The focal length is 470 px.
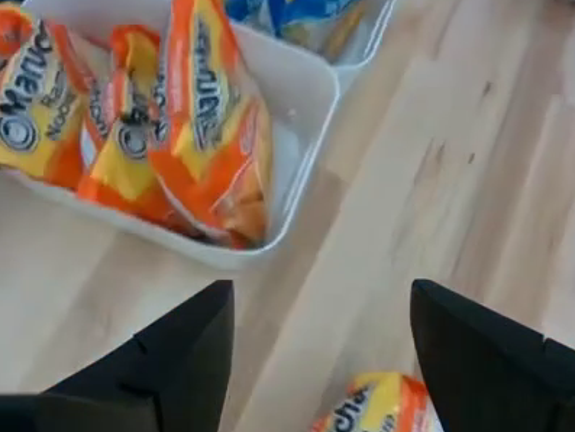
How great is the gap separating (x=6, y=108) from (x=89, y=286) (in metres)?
0.125

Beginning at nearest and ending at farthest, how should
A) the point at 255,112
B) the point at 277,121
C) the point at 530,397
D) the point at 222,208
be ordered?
the point at 530,397, the point at 222,208, the point at 255,112, the point at 277,121

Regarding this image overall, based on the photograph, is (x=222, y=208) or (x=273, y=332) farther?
(x=273, y=332)

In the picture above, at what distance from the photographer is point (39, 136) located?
0.252 m

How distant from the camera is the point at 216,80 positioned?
10.60 inches

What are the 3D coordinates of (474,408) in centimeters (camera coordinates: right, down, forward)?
(3.1, 3.2, 7.8)

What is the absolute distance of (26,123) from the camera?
0.249m

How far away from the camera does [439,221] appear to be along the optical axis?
0.372m

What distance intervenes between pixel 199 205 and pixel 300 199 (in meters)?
0.106

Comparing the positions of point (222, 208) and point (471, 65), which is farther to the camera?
point (471, 65)

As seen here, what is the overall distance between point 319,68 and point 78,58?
0.147 m

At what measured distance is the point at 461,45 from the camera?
44.0 centimetres

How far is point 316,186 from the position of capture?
0.366 metres

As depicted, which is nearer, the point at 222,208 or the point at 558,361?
the point at 558,361

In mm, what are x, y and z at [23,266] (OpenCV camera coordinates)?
(-177, 33, 309)

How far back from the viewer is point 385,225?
0.363 metres

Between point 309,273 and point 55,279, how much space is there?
17.3 cm

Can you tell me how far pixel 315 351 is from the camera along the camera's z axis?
321 millimetres

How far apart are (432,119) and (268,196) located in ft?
0.572

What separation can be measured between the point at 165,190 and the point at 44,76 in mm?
95

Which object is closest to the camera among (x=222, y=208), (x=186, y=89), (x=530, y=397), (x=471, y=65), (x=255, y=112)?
(x=530, y=397)

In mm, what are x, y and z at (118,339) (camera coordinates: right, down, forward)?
(-111, 81, 303)

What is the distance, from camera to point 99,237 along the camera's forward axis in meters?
0.325
